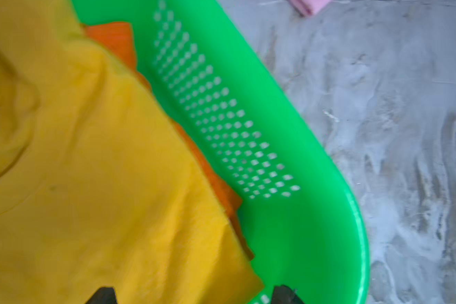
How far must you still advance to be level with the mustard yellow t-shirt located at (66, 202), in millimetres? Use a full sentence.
To be level with the mustard yellow t-shirt, the gripper must still advance 57 millimeters.
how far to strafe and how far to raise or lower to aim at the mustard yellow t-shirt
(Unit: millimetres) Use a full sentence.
The horizontal and vertical correction to target the mustard yellow t-shirt is 82 millimeters to the left and 3 millimeters up.
